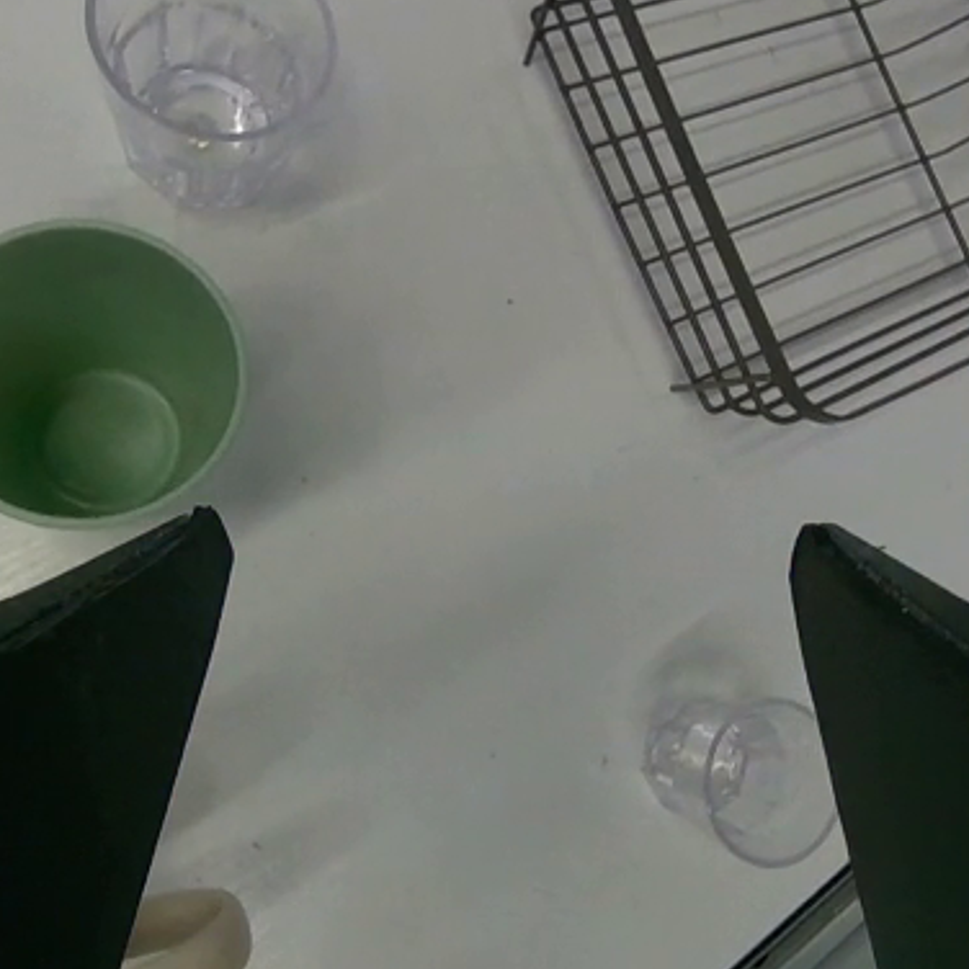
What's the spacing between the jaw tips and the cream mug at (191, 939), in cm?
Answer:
20 cm.
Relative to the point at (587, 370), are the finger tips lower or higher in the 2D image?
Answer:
Lower.
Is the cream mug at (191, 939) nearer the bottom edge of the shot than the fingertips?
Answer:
Yes.
